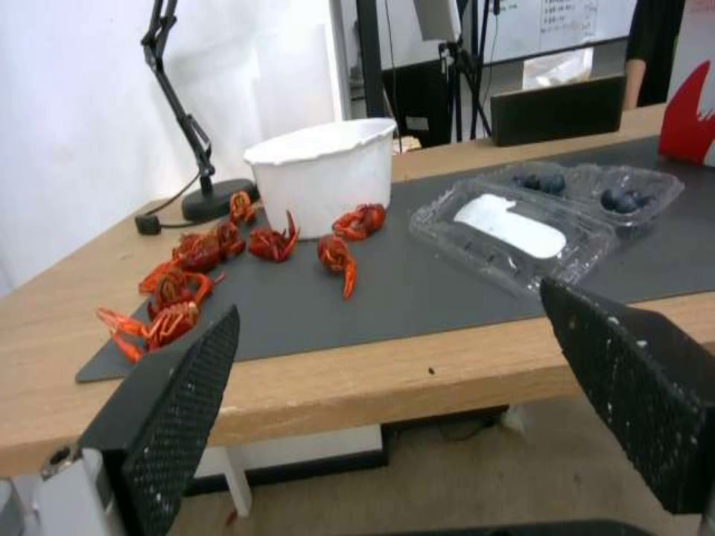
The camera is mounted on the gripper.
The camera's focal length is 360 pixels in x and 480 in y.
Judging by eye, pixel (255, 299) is 390 mm from the camera.
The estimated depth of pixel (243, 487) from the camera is 1115 mm.
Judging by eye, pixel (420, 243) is 434 mm from the camera.
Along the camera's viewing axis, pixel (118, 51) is 783 mm out.
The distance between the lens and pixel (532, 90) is 696 mm.
